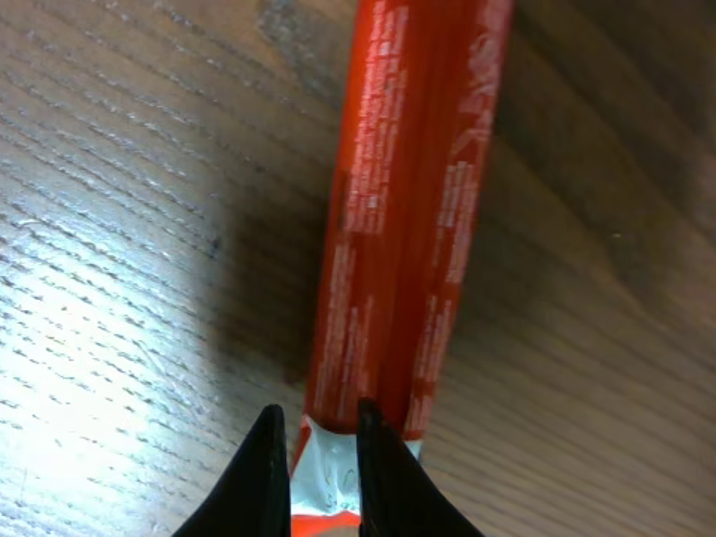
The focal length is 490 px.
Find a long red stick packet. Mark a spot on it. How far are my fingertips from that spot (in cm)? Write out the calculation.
Where the fingertips would meet: at (307, 444), depth ≈ 9.5 cm
Long red stick packet: at (427, 42), depth ≈ 8.4 cm
Forward = object depth - fingertip depth = 8.4 - 9.5 = -1.1 cm
Right of the fingertips ≈ 2.1 cm
Down from the fingertips ≈ -7.4 cm
Total distance = √(forward² + right² + down²) = √((-1.1)² + 2.1² + (-7.4)²) = 7.8 cm
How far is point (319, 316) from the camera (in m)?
0.097
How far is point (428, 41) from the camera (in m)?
0.084
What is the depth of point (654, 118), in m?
0.104
